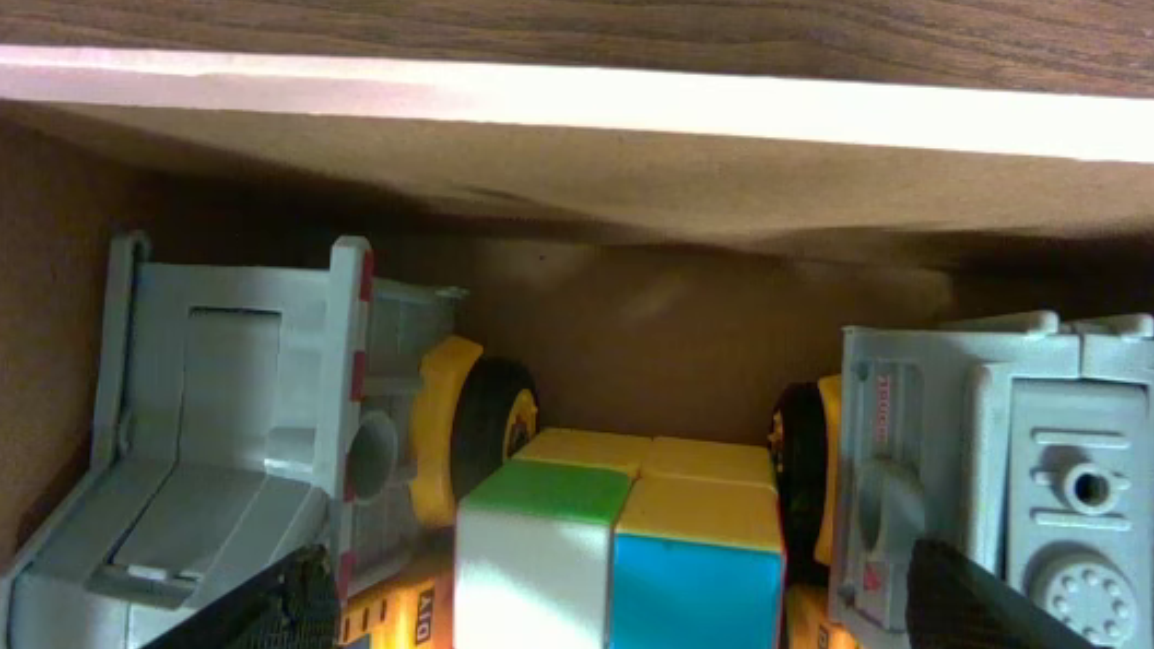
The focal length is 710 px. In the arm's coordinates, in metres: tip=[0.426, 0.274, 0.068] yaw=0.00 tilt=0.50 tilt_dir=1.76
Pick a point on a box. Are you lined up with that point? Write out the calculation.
Box: pixel (224, 143)
Where the gripper would land: (610, 560)
Gap right in the image: about -0.049 m
Gap up in the image: about 0.058 m
Image right, in the arm's axes = (cos(yaw), sin(yaw)) = (cos(0.00), sin(0.00)) = (1.000, 0.000)
Image up, in the arm's axes = (-sin(yaw), cos(yaw)) = (0.000, 1.000)
Move = gap right * image right + gap up * image up = -0.049 * (1.000, 0.000) + 0.058 * (0.000, 1.000) = (-0.049, 0.058) m
Target = tip + move = (0.426, 0.274) + (-0.049, 0.058) = (0.377, 0.332) m
Length of the move = sqrt((-0.049)^2 + 0.058^2) = 0.076 m
Lined up (within 0.02 m)? 0.076 >= 0.02, so no
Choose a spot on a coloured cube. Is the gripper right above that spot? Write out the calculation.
Coloured cube: pixel (534, 532)
Where the gripper would land: (610, 560)
Gap right in the image: about -0.012 m
Gap up in the image: about 0.004 m
Image right, in the arm's axes = (cos(yaw), sin(yaw)) = (cos(0.00), sin(0.00)) = (1.000, 0.000)
Image up, in the arm's axes = (-sin(yaw), cos(yaw)) = (0.000, 1.000)
Move = gap right * image right + gap up * image up = -0.012 * (1.000, 0.000) + 0.004 * (0.000, 1.000) = (-0.012, 0.004) m
Target = tip + move = (0.426, 0.274) + (-0.012, 0.004) = (0.414, 0.278) m
Length of the move = sqrt((-0.012)^2 + 0.004^2) = 0.013 m
Lined up (within 0.02 m)? 0.013 < 0.02, so yes
